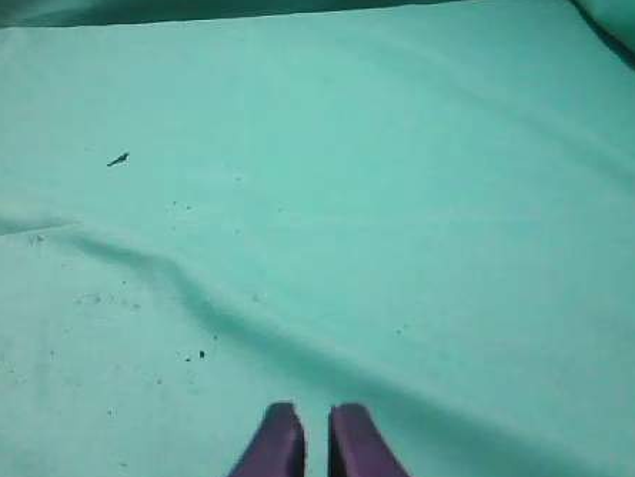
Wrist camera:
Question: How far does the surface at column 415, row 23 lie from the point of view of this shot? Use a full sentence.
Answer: The surface at column 415, row 23 appears at a camera distance of 0.609 m.

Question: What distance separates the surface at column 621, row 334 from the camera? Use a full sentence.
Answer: The estimated depth of the surface at column 621, row 334 from the camera is 0.308 m.

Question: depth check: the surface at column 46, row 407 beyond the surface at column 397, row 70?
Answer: no

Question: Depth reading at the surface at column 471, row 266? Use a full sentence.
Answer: The distance from the camera to the surface at column 471, row 266 is 0.352 m.

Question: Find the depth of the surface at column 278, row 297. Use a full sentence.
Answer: The surface at column 278, row 297 sits 0.344 m from the camera.

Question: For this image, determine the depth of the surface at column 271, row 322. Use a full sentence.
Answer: The surface at column 271, row 322 is at a depth of 0.331 m.

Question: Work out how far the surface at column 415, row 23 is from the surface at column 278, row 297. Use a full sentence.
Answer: Going straight from the surface at column 415, row 23 to the surface at column 278, row 297 covers 0.357 m.

